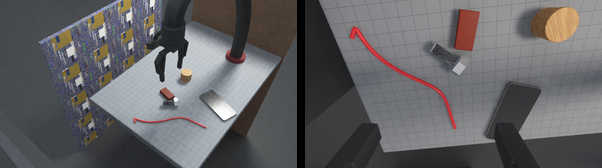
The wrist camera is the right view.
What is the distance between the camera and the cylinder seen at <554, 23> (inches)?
8.1 inches
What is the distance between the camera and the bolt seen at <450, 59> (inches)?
9.4 inches
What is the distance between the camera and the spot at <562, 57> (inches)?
10.7 inches
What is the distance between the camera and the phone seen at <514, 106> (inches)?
12.1 inches
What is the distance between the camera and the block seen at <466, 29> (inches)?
8.8 inches
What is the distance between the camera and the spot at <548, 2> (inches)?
9.0 inches
